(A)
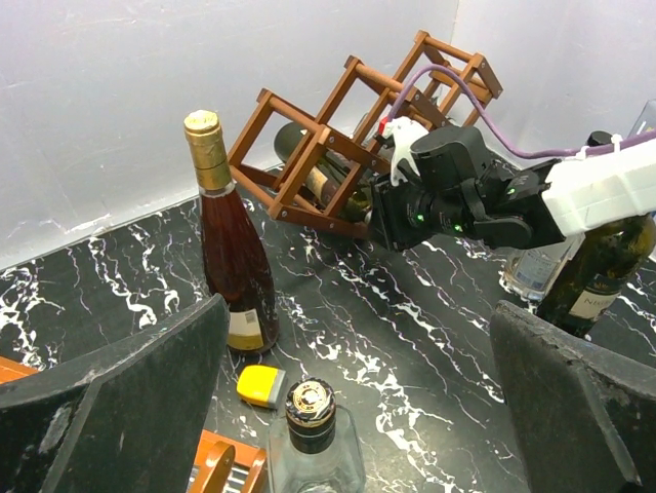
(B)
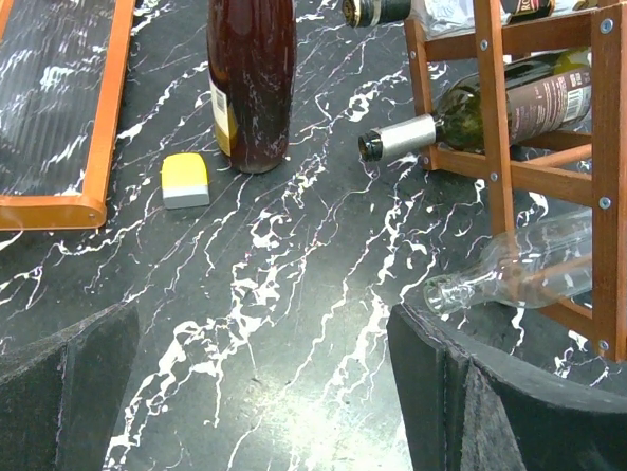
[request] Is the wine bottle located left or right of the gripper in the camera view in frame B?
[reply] Right.
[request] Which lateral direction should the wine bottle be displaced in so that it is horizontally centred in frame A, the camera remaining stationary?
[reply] Left.
